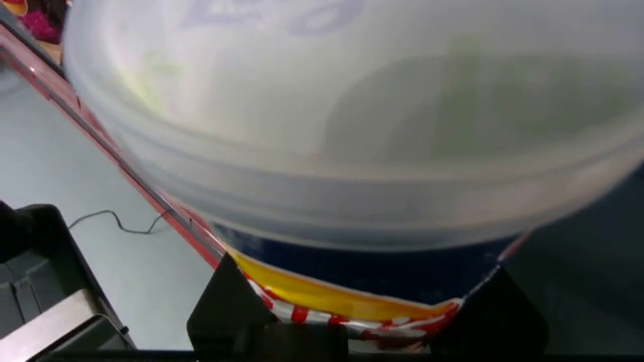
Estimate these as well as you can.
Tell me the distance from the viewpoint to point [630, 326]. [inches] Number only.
9.8

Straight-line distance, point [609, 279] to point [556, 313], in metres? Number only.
0.058

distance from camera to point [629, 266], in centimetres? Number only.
27.3

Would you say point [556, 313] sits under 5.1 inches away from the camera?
nope

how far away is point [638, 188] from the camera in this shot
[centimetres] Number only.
31.0

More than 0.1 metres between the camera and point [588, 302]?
yep

